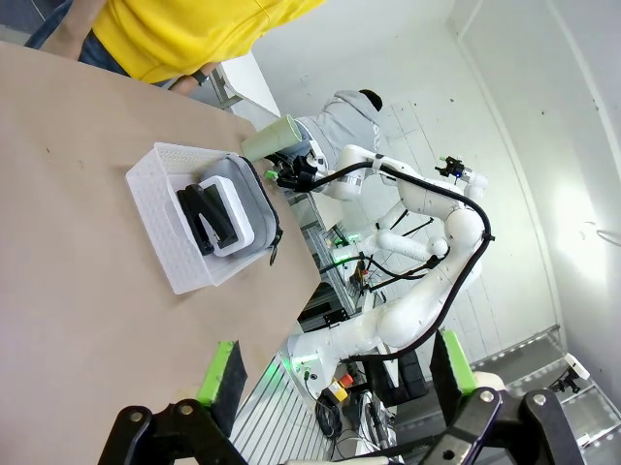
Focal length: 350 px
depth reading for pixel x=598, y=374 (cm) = 260.1
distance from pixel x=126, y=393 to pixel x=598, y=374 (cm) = 415.3
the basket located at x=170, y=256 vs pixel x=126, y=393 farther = basket located at x=170, y=256
